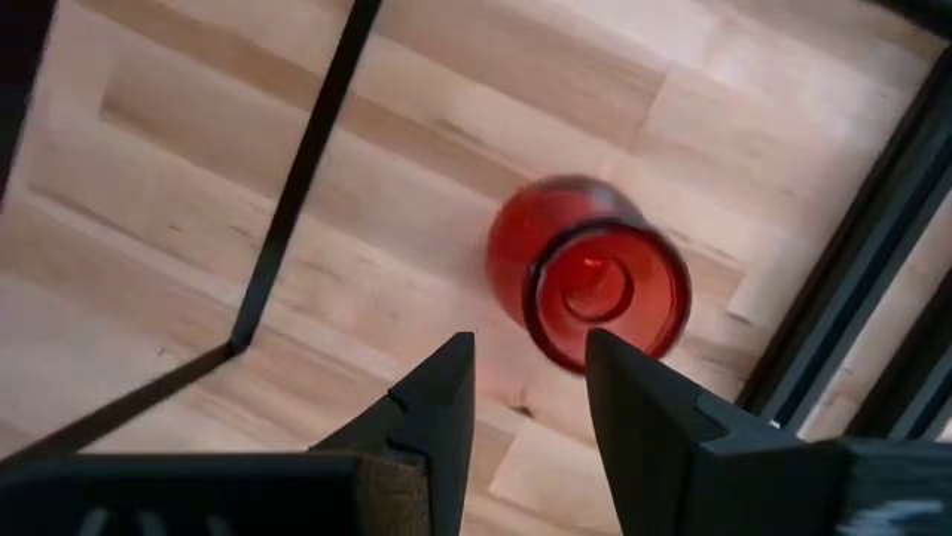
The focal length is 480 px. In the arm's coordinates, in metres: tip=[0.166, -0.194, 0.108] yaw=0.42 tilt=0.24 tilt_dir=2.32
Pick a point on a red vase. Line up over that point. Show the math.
Red vase: at (586, 270)
Going straight down, the gripper lands at: (531, 330)
Gap right in the picture: about 0.015 m
Gap up in the picture: about 0.014 m
Picture right, in the arm's axes = (cos(yaw), sin(yaw)) = (cos(0.42), sin(0.42)) = (0.913, 0.408)
Picture up, in the arm's axes = (-sin(yaw), cos(yaw)) = (-0.408, 0.913)
Move = gap right * picture right + gap up * picture up = 0.015 * (0.913, 0.408) + 0.014 * (-0.408, 0.913) = (0.008, 0.019) m
New position = tip + move = (0.166, -0.194) + (0.008, 0.019) = (0.174, -0.175) m
Length of the move = sqrt(0.008^2 + 0.019^2) = 0.021 m
Lined up to begin with (within 0.02 m)? 0.021 >= 0.02, so no
